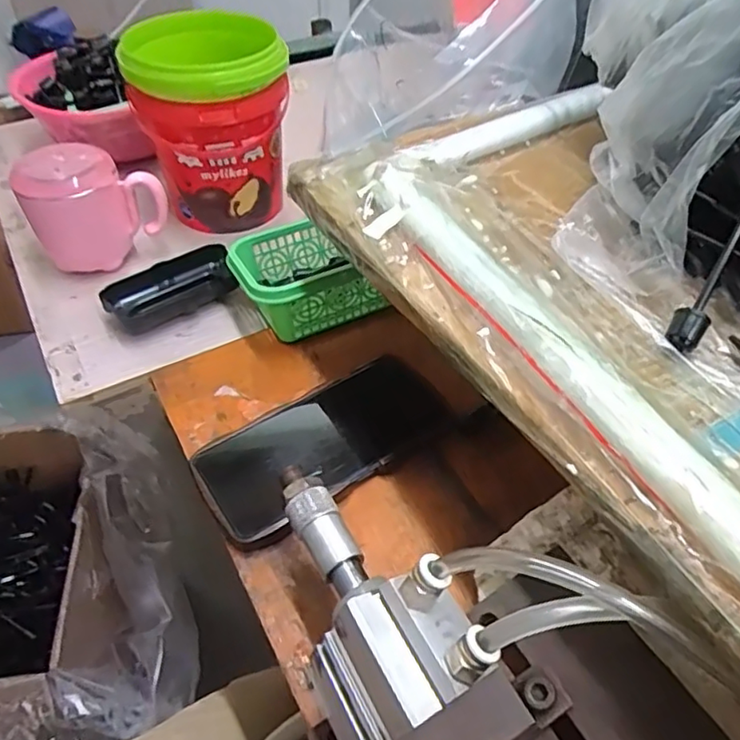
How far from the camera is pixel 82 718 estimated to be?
554 millimetres

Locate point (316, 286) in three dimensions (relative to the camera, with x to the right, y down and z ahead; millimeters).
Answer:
(-38, -59, 427)

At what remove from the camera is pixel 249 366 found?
0.447 meters

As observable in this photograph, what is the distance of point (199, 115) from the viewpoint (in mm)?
470

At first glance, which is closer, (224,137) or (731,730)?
(731,730)

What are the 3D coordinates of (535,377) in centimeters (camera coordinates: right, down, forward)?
(6.9, 0.3, 24.9)

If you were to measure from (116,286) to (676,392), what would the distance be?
412 mm

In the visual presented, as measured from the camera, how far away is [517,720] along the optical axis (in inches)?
7.50

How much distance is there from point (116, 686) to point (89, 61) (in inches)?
24.78

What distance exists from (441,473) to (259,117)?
32.9cm

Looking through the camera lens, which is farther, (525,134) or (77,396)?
(77,396)

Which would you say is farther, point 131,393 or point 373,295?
point 131,393

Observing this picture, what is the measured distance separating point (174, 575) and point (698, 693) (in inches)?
35.28

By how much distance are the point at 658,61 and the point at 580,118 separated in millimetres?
150

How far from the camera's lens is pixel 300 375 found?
0.436m

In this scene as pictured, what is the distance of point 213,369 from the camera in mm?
445

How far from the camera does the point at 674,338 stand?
0.262 m

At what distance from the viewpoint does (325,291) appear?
1.433 feet

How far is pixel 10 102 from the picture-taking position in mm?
998

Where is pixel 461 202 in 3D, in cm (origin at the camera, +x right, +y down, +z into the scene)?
(5.2, -9.4, 33.6)

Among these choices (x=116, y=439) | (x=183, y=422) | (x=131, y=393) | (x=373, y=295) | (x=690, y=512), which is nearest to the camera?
(x=690, y=512)

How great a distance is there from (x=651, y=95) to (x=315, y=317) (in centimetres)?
26.5

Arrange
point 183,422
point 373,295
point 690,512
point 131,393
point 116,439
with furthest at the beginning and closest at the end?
point 131,393 > point 116,439 > point 373,295 > point 183,422 > point 690,512
